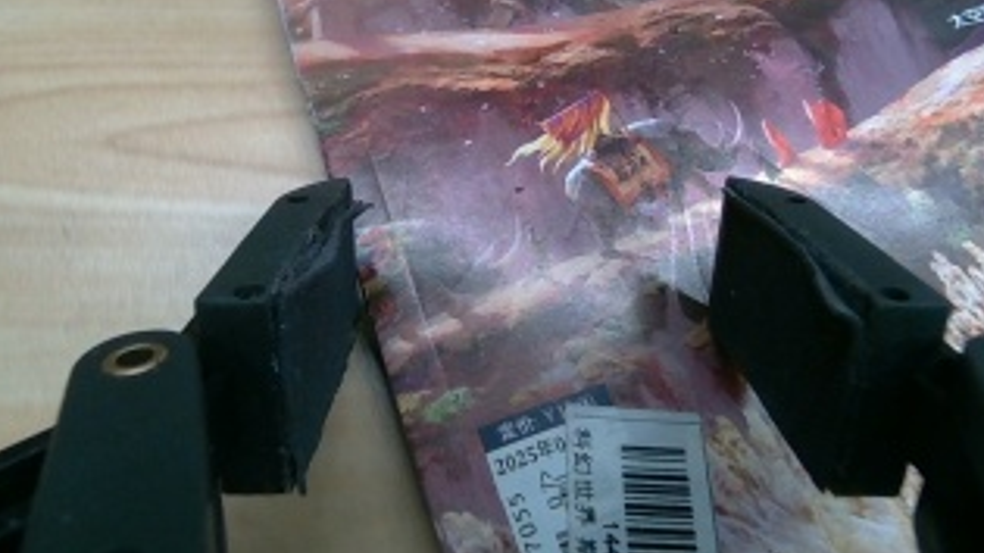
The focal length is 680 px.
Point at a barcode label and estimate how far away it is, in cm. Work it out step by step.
Pixel: (638, 485)
Edges: (570, 485), (707, 485)
Size in pixels = 707 - 570 = 137 px
Physical size: about 1.8 cm
Distance = focal length * physical size / size in pixels = 680 * 1.8 / 137 = 8.9 cm
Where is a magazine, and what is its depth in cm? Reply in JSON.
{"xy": [626, 7], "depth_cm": 14.0}
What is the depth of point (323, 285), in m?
0.080
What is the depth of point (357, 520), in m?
0.093
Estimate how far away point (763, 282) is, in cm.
8.5
